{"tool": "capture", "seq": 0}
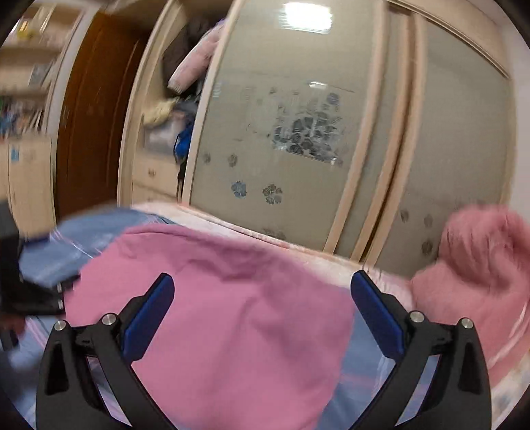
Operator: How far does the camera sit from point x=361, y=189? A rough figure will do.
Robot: The range from the camera to point x=361, y=189 is 868 mm.
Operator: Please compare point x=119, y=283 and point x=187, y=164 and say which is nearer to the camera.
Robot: Comparing point x=119, y=283 with point x=187, y=164, the nearer to the camera is point x=119, y=283.
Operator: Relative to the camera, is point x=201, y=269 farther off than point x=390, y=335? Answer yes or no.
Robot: yes
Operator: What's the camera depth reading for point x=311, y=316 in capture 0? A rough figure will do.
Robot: Along the camera's viewing axis, point x=311, y=316 in capture 0 is 289 mm out.
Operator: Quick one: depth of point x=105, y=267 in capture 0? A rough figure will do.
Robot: From the lens, point x=105, y=267 in capture 0 is about 332 mm away.
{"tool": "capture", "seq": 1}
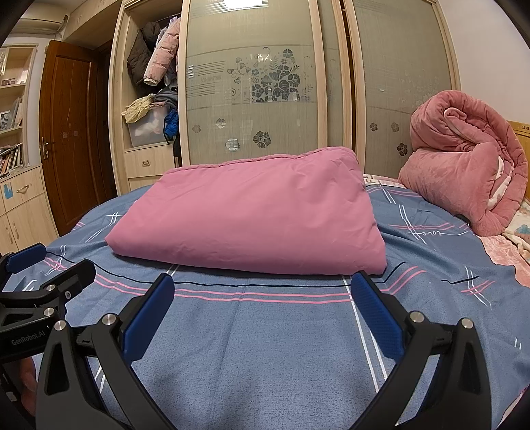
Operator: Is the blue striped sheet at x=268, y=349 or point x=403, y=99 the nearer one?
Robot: Looking at the blue striped sheet at x=268, y=349 and point x=403, y=99, the camera sits closer to the blue striped sheet at x=268, y=349.
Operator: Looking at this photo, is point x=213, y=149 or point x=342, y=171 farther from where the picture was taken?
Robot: Between point x=342, y=171 and point x=213, y=149, the one that lies farther from the camera is point x=213, y=149.
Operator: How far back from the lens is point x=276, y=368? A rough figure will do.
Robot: In this image, the depth of point x=276, y=368 is roughly 181 mm.
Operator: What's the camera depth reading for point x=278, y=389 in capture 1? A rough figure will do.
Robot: The z-distance from the camera to point x=278, y=389 in capture 1 is 155 mm.
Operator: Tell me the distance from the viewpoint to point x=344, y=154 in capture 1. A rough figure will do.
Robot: The depth at point x=344, y=154 in capture 1 is 441 mm.
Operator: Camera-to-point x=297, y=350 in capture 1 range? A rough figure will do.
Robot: Measured from the camera, point x=297, y=350 in capture 1 is 203 mm away.
